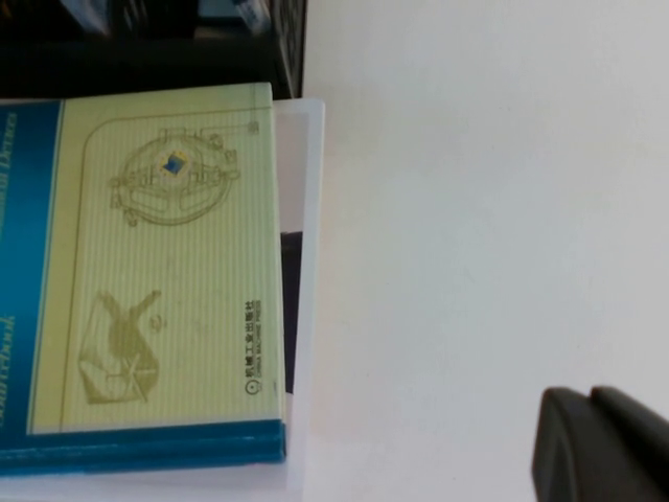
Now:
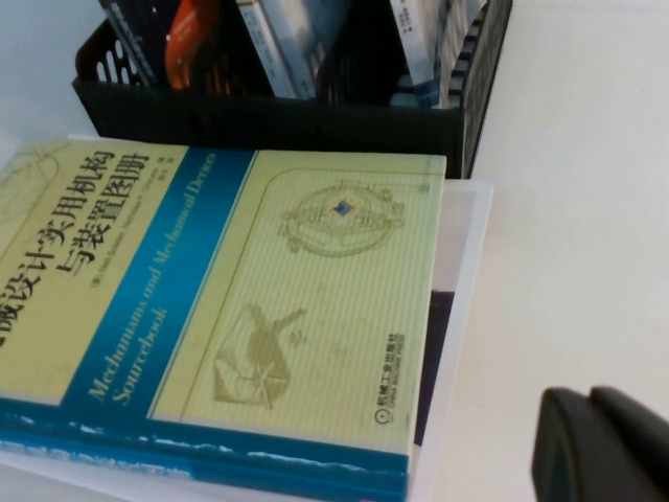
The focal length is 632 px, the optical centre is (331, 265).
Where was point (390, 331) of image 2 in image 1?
[246, 298]
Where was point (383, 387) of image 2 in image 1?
[248, 358]
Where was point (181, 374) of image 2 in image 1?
[48, 384]
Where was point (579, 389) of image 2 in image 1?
[426, 288]
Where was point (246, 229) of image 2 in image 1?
[74, 206]
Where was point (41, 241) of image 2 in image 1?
out of view
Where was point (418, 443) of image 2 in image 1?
[290, 391]
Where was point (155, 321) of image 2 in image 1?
[5, 331]
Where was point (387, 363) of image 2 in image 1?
[248, 333]
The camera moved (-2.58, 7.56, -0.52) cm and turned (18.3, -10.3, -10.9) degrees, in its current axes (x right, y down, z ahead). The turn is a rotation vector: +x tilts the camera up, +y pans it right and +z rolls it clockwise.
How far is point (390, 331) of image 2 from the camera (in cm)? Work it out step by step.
In image 1: (246, 298)
Lens distortion: small
Without the rotation = (246, 298) rotated by (-18.3, 10.3, 10.9) degrees = (333, 502)
Shift in y = 502 - 331 = 171 px
Pixels from centre = 502 - 265 = 237 px
Depth = (focal length × move down - pixels from centre × move ahead) / shift = (632 × 7.56 - 237 × (-0.52)) / 171 = (4777.92 - (-123.24)) / 171 = 4901.16 / 171 = 28.7 cm
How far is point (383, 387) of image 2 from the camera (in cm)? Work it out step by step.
In image 1: (248, 358)
Lens distortion: small
Without the rotation = (248, 358) rotated by (-18.3, 10.3, 10.9) degrees = (322, 571)
Shift in y = 571 - 387 = 184 px
Pixels from centre = 571 - 265 = 306 px
Depth = (focal length × move down - pixels from centre × move ahead) / shift = (632 × 7.56 - 306 × (-0.52)) / 184 = (4777.92 - (-159.12)) / 184 = 4937.04 / 184 = 26.8 cm
